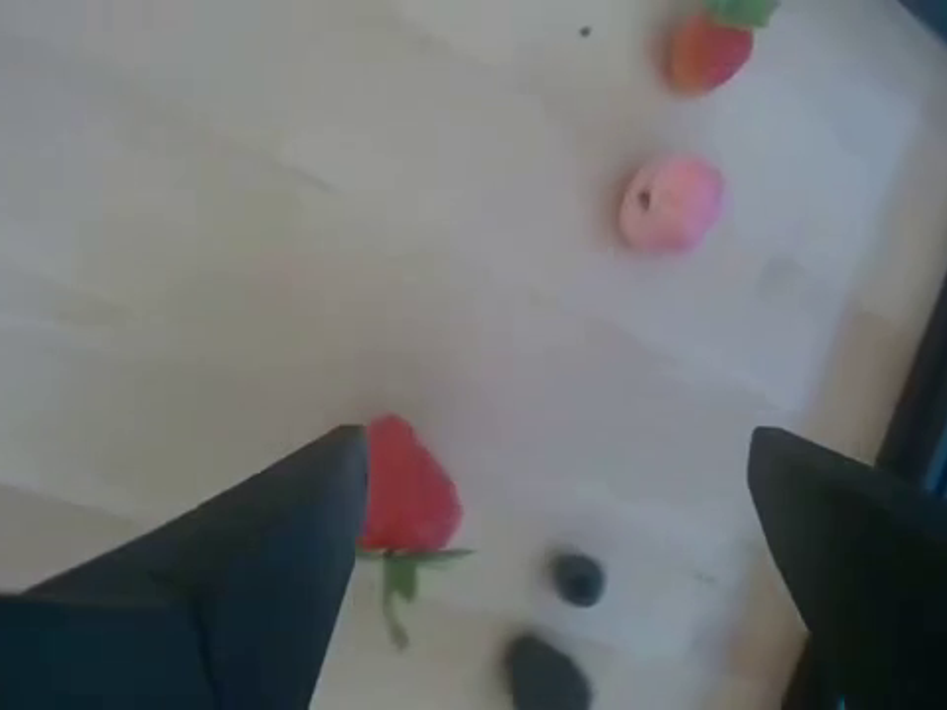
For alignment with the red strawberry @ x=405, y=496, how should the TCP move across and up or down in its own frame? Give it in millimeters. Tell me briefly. The gripper should go 39 mm left and 38 mm down.
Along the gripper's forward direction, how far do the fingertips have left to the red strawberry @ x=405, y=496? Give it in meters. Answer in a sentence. To be level with the red strawberry @ x=405, y=496, the gripper must still advance 0.048 m.
